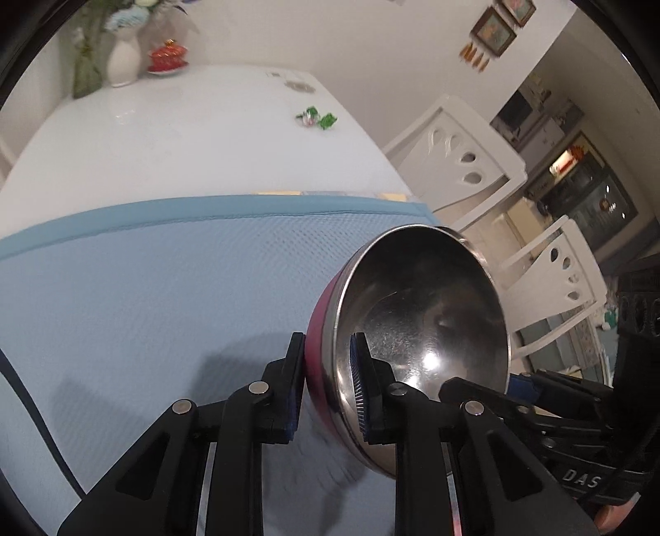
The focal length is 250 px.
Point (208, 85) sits 15.2 inches from the camera.
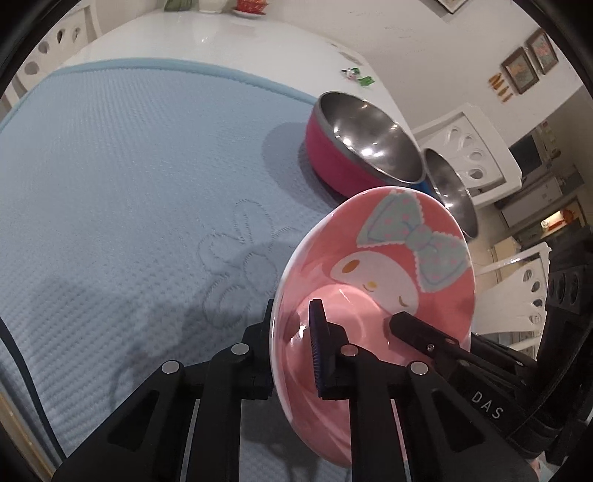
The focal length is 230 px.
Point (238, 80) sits 8.5 inches from the camera.
